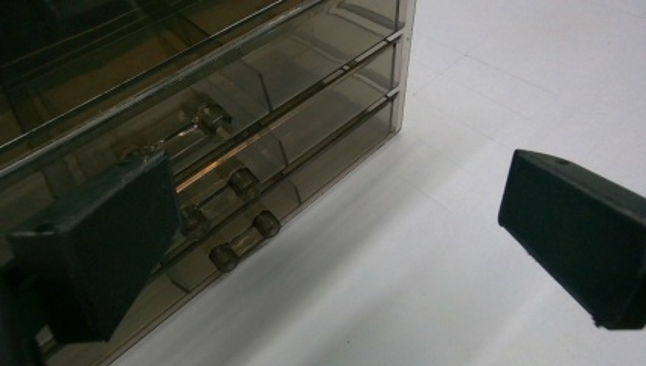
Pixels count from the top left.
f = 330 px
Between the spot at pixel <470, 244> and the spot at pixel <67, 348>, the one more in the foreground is the spot at pixel <67, 348>.
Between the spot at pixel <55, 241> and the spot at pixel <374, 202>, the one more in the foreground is the spot at pixel <55, 241>.
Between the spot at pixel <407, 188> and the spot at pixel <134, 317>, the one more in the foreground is the spot at pixel <134, 317>.
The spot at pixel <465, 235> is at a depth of 0.168 m.
